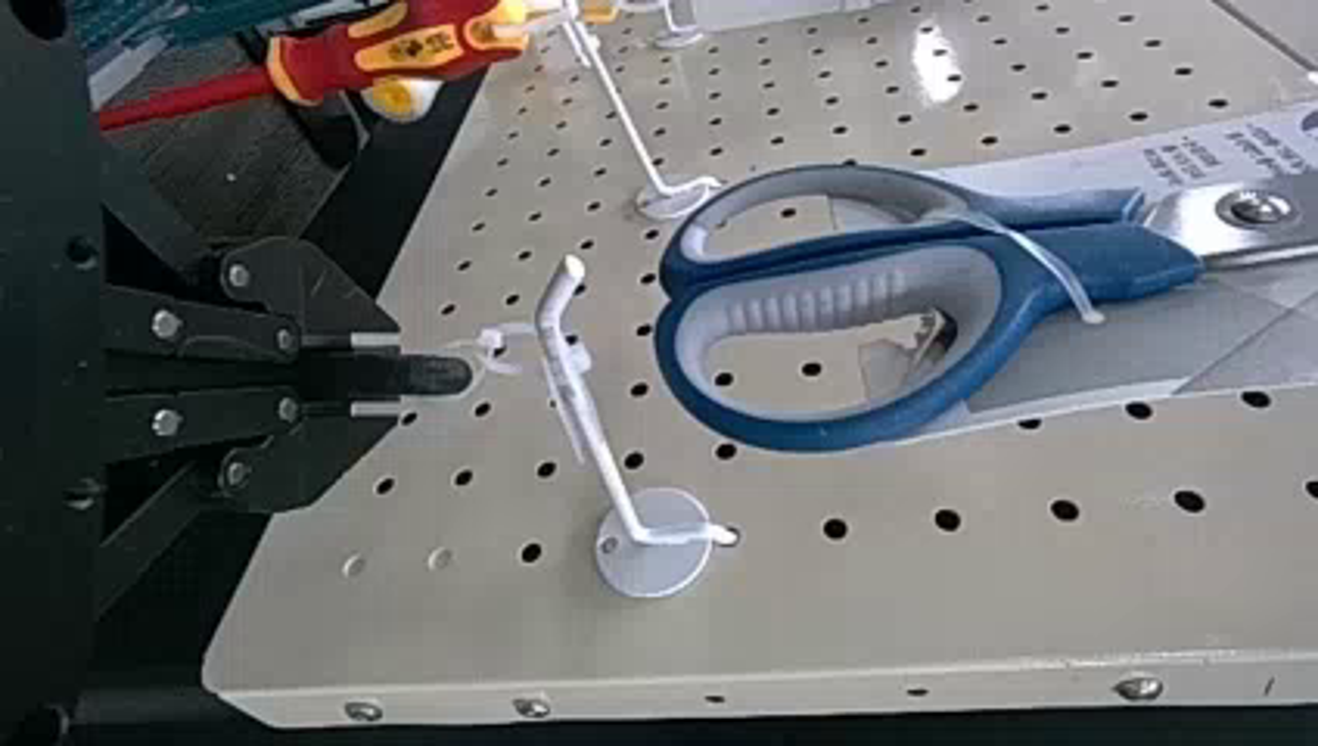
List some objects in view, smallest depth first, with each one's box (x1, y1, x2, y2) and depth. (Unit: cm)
1. blue scissors: [656, 165, 1318, 451], 11.3 cm
2. white metal hook: [535, 255, 740, 597], 18.5 cm
3. red screwdriver: [96, 0, 528, 131], 24.8 cm
4. white metal hook: [563, 19, 721, 221], 30.1 cm
5. white metal hook: [653, 0, 706, 50], 42.1 cm

